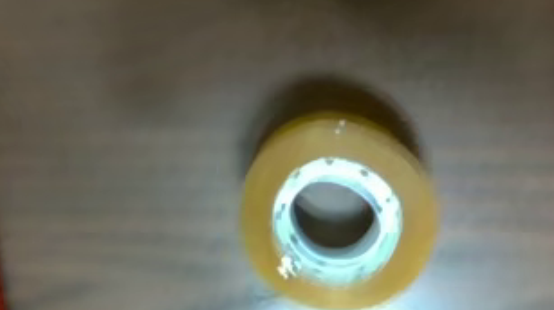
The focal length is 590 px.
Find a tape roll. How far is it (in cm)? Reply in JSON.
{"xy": [331, 148], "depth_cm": 15.8}
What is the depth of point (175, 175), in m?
0.185
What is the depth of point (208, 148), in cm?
18.1
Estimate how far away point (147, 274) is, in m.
0.196
